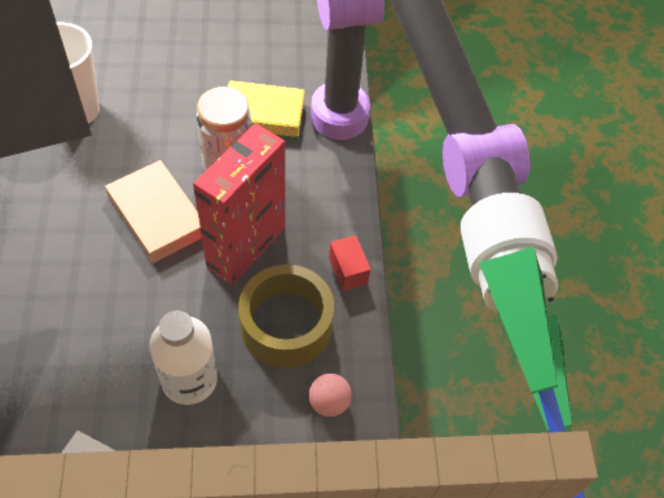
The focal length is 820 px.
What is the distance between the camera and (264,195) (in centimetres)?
85.1

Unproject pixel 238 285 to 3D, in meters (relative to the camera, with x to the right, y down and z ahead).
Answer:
(-0.103, 0.040, 0.915)

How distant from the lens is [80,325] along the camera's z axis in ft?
2.894

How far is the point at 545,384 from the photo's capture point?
541 mm

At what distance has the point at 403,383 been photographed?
1.615 meters

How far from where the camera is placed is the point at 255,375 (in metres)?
0.862

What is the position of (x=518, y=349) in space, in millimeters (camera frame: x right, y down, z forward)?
(128, 69, 554)

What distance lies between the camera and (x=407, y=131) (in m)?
1.946

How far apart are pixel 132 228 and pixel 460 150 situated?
1.333 ft

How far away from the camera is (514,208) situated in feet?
2.094

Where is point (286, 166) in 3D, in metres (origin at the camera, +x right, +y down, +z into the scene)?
(-0.055, -0.101, 1.003)

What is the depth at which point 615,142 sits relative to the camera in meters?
1.962

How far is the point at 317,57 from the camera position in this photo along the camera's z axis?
109.9cm
